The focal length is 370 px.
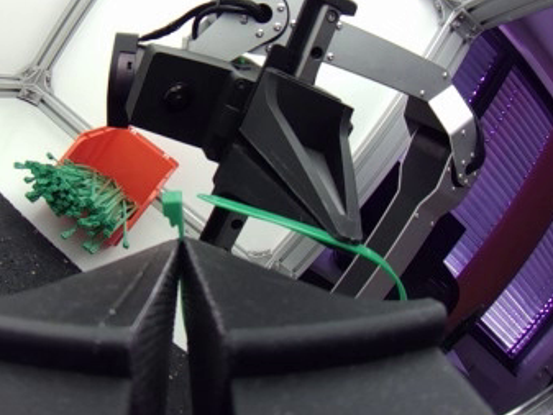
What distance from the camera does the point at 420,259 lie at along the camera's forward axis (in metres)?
1.403

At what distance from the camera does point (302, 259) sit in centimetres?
81.1

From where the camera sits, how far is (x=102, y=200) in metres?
0.451

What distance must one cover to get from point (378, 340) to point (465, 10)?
0.824 m

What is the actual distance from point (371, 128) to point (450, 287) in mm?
980

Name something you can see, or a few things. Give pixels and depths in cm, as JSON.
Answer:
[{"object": "red box", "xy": [127, 163], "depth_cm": 64.2}]

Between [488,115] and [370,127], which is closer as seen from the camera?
[370,127]

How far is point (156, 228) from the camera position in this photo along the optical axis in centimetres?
70.0

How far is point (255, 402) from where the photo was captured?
39 mm

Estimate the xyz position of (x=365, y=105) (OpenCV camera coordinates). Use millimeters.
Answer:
(197, -208, 765)

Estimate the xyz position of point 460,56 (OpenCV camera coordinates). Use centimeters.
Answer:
(42.6, -30.1, 70.5)

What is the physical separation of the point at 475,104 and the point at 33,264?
2.787 meters

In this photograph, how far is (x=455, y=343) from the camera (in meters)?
1.650

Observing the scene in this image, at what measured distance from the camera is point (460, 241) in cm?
263.8

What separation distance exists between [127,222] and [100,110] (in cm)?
39.7

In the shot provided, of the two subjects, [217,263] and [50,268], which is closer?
[217,263]

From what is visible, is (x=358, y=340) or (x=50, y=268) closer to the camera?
(x=358, y=340)

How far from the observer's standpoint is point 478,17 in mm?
630
